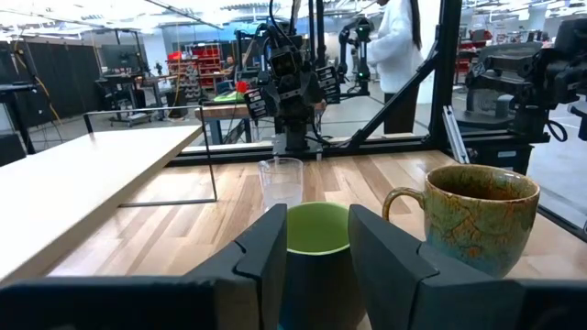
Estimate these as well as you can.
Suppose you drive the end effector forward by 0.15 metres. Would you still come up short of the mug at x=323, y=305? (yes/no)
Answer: No.
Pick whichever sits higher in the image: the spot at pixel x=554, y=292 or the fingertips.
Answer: The fingertips.
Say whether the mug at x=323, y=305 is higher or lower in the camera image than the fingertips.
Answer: Lower.
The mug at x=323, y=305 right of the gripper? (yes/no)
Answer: Yes.
